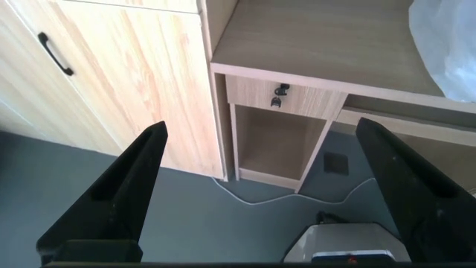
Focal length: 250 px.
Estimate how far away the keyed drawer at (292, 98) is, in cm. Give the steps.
Real size ≈ 29.1 cm
Opposite edges: (227, 88), (341, 107)
Size in pixels = √((341 − 227)² + (107 − 88)²) = 116 px
Depth = focal length × real size ÷ size in pixels = 250 × 29.1 ÷ 116 = 62.7 cm
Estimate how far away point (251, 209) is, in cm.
110.0
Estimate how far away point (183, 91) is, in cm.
66.9
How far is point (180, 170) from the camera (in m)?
1.215
